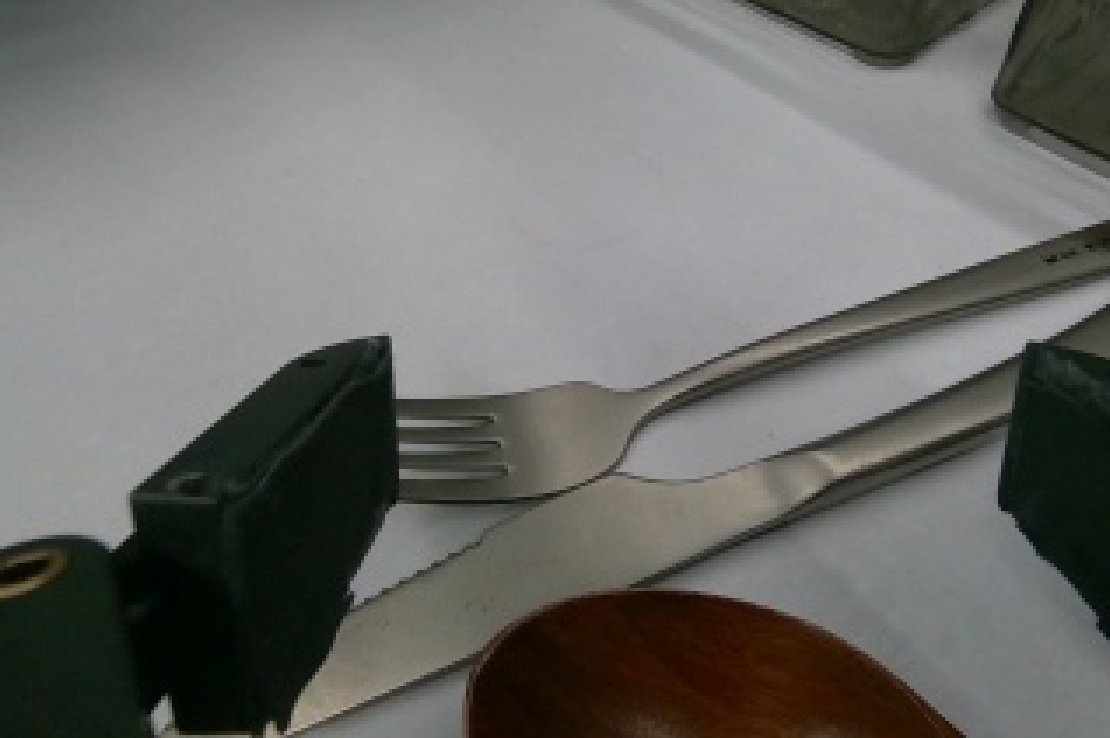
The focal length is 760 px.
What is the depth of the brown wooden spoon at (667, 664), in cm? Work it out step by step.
True span ≈ 5.5 cm
Opposite edges: (477, 664), (877, 664)
Span in pixels = 877 − 477 = 400 px
Distance from the camera = focal length × true span ÷ span in pixels = 760 × 5.5 ÷ 400 = 10.4 cm
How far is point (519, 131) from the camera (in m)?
0.209
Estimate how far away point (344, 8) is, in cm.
26.2
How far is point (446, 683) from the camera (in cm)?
11.6
